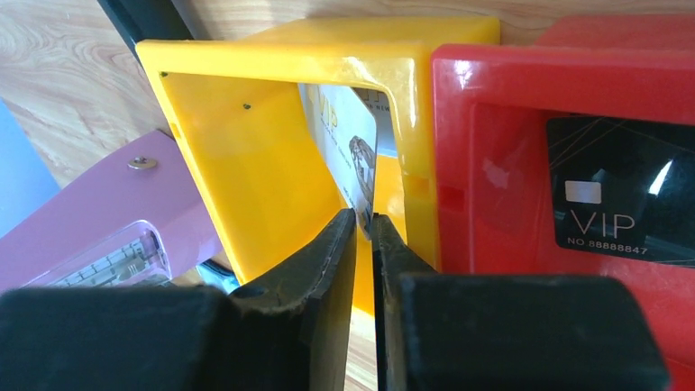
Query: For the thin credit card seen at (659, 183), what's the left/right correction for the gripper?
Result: 9 cm to the right.
